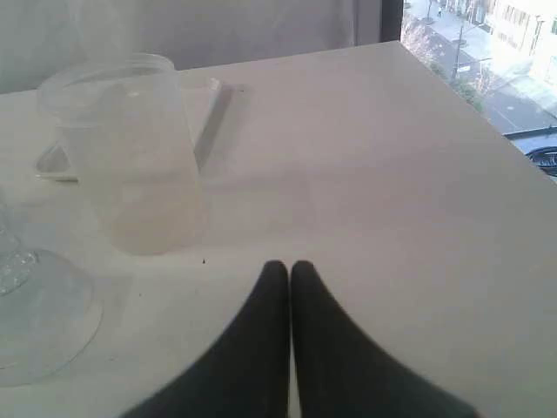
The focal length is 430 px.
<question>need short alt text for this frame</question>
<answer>Dark gripper fingers over a pale tabletop with translucent items on the left and a street view at the top right.</answer>
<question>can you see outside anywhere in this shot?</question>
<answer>Yes, a street is visible in the top right corner.</answer>
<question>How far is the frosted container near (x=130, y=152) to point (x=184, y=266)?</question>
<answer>About 0.102 m apart.</answer>
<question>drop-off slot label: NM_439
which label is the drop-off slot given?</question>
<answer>The drop-off slot is labelled NM_439.</answer>
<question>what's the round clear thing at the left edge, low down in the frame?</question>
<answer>It looks like the flat round base of a clear glass or plastic item, with the rest cut off by the frame.</answer>
